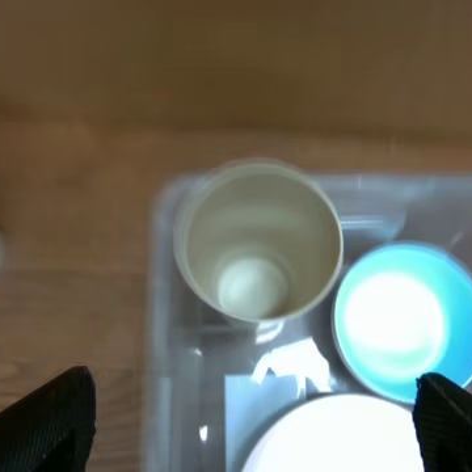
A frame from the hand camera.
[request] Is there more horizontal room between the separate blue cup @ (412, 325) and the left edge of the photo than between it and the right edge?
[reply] Yes
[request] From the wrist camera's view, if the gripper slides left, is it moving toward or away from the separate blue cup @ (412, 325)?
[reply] Away from
